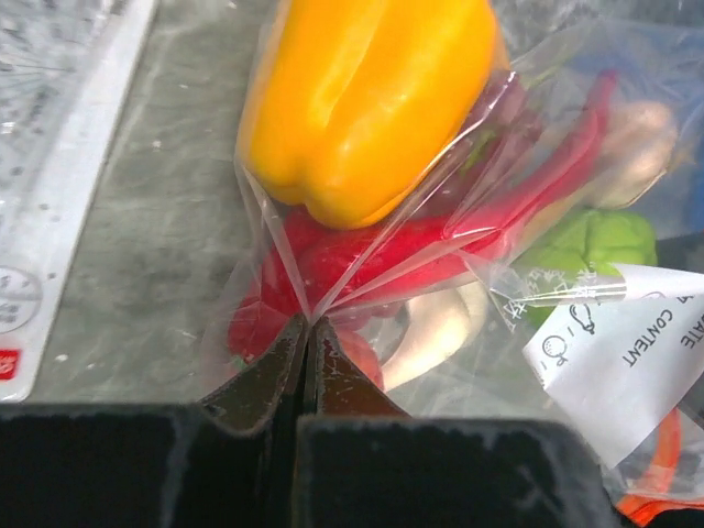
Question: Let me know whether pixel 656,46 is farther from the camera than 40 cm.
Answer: no

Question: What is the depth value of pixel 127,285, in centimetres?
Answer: Pixel 127,285 sits about 18.2 cm away.

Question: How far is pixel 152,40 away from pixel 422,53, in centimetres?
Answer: Looks like 9.5 cm.

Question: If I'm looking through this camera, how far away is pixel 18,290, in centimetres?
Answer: The camera is 16.0 cm from pixel 18,290.

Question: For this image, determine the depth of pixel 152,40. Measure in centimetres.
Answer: Depth: 16.1 cm.

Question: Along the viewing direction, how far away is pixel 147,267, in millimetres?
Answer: Depth: 184 mm.

